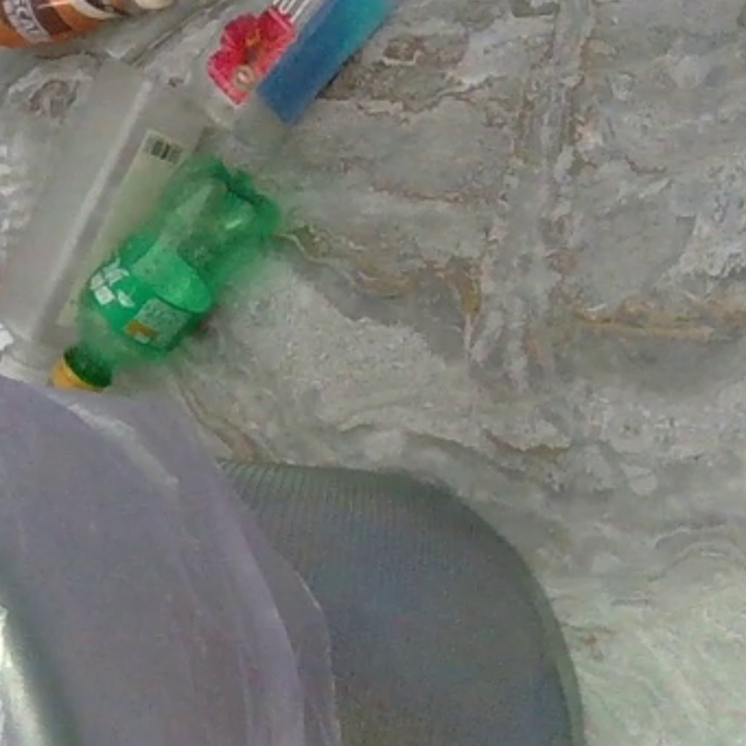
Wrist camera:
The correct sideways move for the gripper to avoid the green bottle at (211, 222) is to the right.
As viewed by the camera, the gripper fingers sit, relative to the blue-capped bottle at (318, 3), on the right.
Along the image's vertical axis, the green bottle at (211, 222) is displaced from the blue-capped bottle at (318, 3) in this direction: down.
